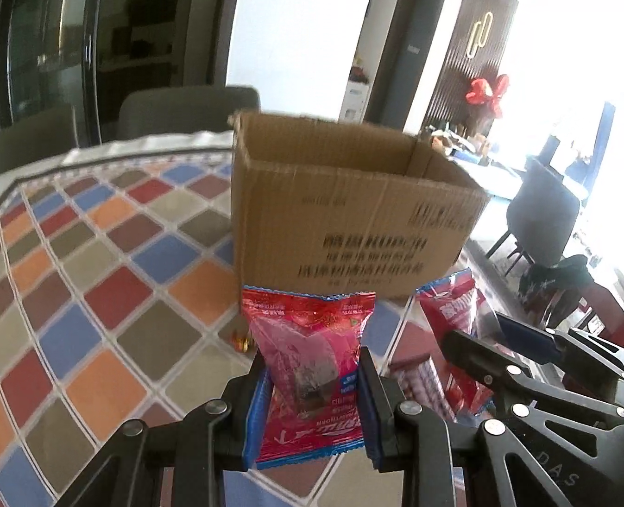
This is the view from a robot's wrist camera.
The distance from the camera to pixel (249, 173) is 17 centimetres.
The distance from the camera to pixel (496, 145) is 249 centimetres.
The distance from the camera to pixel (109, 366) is 19 centimetres.
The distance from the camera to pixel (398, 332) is 28 centimetres.
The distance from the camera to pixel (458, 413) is 21 centimetres.
